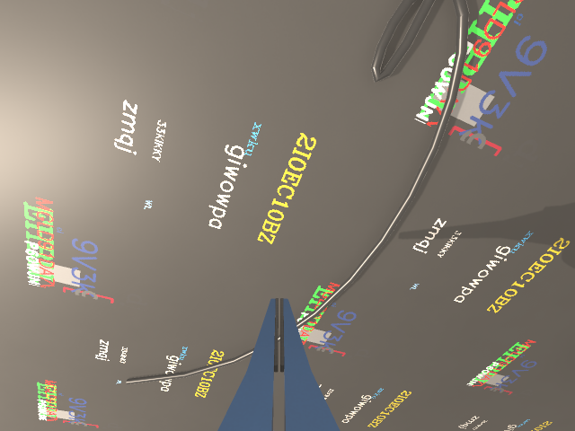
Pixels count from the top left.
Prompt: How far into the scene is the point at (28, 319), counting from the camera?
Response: Maybe 0.182 m.

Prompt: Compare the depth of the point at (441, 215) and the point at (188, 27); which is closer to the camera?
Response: The point at (188, 27), it seems.

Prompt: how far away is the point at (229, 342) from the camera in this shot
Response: 0.199 m.

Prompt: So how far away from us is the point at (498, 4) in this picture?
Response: Depth: 0.107 m.

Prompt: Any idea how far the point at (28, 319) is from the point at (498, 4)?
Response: Roughly 0.316 m in a straight line.

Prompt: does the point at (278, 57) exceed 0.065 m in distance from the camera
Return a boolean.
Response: True

